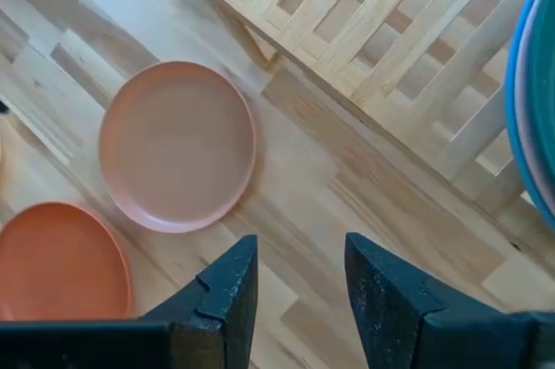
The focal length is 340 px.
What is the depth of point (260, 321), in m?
0.369
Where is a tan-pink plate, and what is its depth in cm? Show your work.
Location: (177, 143)
Edges: (177, 61), (177, 232)
Apparent size = 232 - 61 = 171 px
True size ~ 18.8 cm
Depth = focal length * true size / apparent size = 340 * 18.8 / 171 = 37.4 cm
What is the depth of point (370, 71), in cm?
18.2
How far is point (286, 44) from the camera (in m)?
0.192
